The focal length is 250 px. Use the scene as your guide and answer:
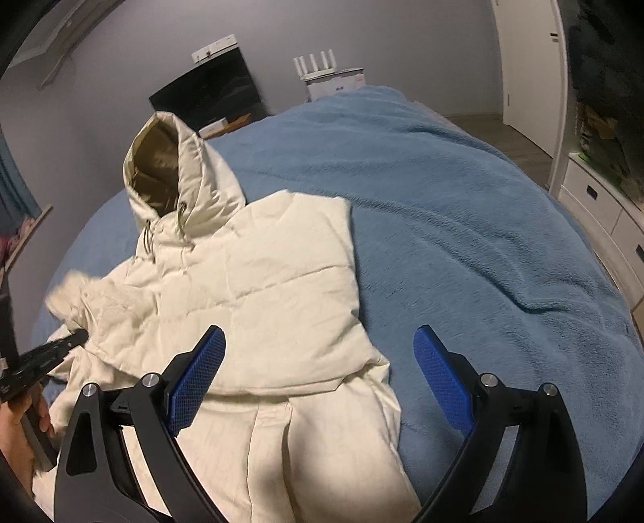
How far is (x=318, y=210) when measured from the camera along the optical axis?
31.4 centimetres

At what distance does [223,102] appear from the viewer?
4.203 ft

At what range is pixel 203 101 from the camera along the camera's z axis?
48.71 inches

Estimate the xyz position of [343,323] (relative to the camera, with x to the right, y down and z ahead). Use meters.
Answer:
(0.020, 0.052, 0.207)

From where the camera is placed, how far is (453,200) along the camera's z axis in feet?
0.903

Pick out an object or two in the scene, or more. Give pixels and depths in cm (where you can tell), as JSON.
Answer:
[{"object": "door", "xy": [527, 60]}, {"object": "box", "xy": [330, 77], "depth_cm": 119.9}, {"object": "dark screen", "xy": [209, 93], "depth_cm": 121.0}, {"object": "blurred sleeve", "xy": [81, 294]}, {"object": "blue blanket", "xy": [463, 241], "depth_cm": 24.1}, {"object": "jacket", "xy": [262, 290], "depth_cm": 25.1}]

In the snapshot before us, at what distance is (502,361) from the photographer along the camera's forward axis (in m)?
0.159

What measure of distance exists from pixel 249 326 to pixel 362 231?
17.5 centimetres

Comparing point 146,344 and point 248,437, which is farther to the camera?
point 146,344

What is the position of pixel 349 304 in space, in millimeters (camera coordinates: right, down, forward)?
(25, 36, 214)

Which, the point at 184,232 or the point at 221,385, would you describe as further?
the point at 184,232

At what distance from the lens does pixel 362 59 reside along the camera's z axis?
119.8cm

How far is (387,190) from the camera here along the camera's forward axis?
328mm

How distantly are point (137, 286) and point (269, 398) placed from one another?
336 mm

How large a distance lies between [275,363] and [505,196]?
0.327 m

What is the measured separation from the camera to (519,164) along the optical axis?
3.398 ft

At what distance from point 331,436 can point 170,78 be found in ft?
6.679

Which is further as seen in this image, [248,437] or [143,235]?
[143,235]
